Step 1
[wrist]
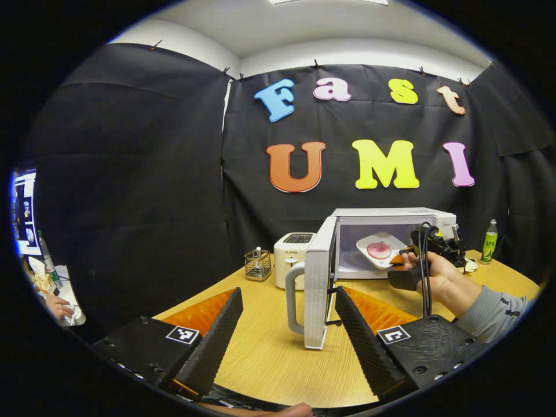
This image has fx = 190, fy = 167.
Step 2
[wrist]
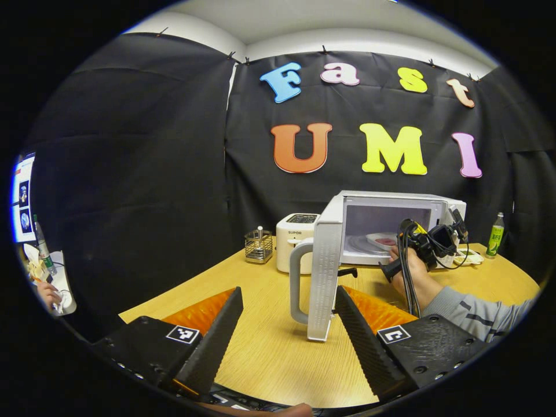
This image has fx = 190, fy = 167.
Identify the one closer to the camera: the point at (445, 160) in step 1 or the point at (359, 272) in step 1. The point at (359, 272) in step 1 is in front.
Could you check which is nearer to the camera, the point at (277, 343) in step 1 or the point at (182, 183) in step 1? The point at (277, 343) in step 1 is closer.
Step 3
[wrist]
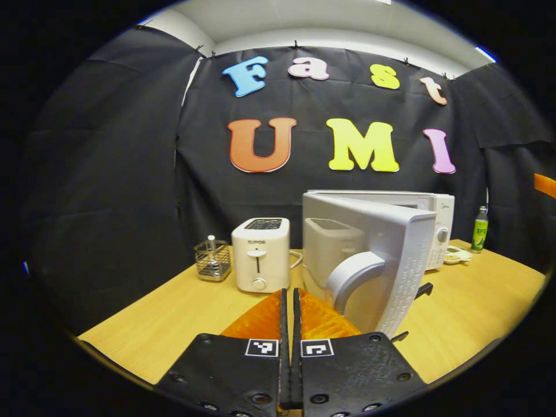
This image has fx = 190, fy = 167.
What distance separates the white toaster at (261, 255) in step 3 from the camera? I'd say 34.3 cm.
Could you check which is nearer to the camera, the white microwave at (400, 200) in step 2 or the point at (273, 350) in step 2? The point at (273, 350) in step 2 is closest.
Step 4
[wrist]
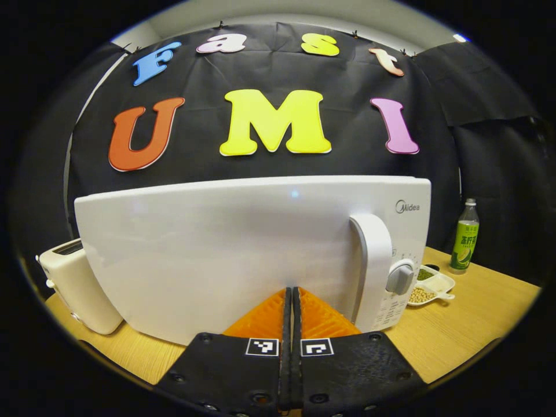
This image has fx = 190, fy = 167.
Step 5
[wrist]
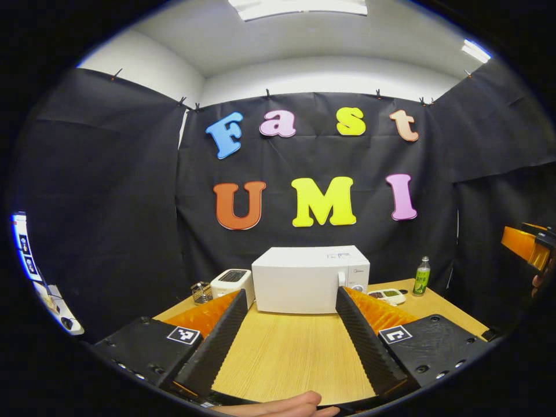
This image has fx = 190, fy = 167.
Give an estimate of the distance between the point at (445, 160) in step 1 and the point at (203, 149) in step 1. Estimated: 128.0 cm.
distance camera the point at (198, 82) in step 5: It's roughly 119.0 cm from the lens.
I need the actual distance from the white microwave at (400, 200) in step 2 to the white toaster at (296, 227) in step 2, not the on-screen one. Around 28.8 cm.
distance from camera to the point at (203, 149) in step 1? About 86.7 cm from the camera.
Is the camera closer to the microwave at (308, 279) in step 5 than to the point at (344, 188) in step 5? Yep
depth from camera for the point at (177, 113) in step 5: The camera is 97.7 cm from the point at (177, 113) in step 5.
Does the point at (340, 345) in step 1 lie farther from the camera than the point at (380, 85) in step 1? Nope
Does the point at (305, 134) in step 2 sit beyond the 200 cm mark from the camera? Nope
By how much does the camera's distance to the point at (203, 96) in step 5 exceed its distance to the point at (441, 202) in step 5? Looks like 47.1 cm.
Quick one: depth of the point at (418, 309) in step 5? Roughly 44.1 cm from the viewpoint.
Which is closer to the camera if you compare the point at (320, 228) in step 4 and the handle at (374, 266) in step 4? The handle at (374, 266) in step 4 is closer to the camera.
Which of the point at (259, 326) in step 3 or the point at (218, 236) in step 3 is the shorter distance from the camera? The point at (259, 326) in step 3, it seems.
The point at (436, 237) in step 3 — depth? Roughly 33.6 cm.
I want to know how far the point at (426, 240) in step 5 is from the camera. It's about 78.3 cm away.
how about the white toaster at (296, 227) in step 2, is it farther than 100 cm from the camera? Nope
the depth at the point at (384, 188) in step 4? The point at (384, 188) in step 4 sits about 13.7 cm away.
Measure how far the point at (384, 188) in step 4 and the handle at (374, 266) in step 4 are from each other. It's about 7.4 cm.
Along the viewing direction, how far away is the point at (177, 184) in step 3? 74.9 cm, roughly.
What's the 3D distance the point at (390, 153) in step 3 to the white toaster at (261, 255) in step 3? Approximately 77.0 cm.
